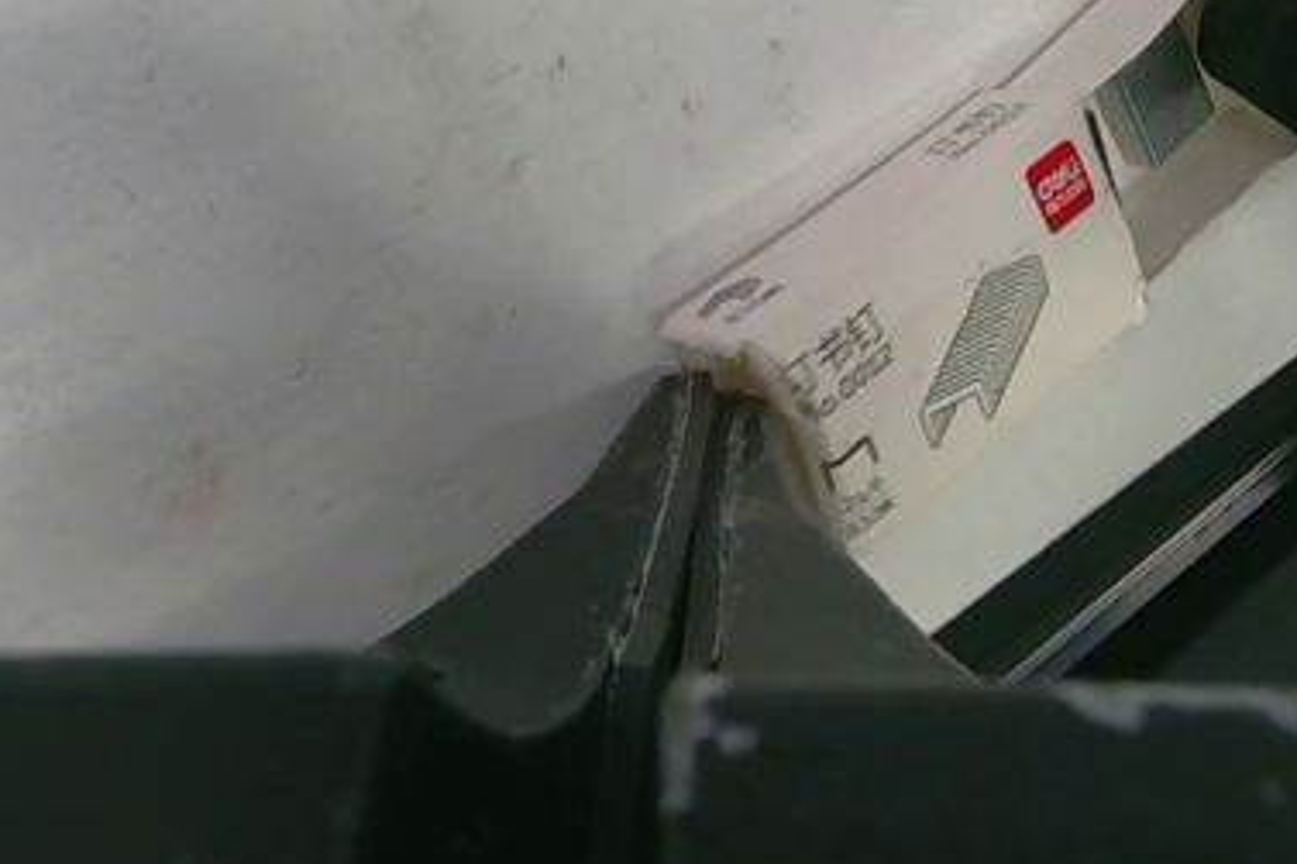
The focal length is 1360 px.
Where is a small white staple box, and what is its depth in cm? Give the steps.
Pixel: (944, 290)
Edges: (941, 122), (1105, 343)
Span in the image = √((1105 - 941)² + (343 - 122)²) = 275 px
Actual span ≈ 3.2 cm
Depth = focal length · actual span / span in the image = 1360 · 3.2 / 275 = 15.8 cm
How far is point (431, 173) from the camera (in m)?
0.134
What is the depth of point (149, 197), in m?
0.121
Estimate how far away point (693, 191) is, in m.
0.149
